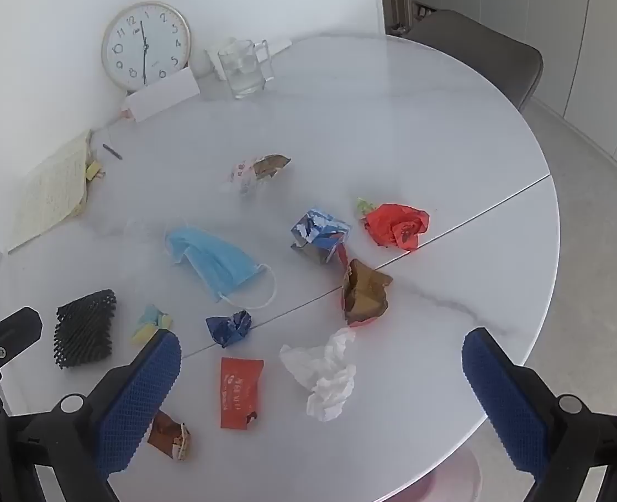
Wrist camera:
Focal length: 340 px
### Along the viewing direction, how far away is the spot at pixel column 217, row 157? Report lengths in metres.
0.610 m

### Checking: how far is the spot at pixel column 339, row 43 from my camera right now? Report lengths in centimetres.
82.0 cm

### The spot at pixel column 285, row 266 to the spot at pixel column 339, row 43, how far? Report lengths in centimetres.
71.0 cm

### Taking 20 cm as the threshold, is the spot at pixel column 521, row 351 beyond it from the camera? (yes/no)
Yes

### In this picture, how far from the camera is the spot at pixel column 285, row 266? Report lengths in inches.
17.5 in

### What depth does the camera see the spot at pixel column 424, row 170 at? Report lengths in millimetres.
492 mm

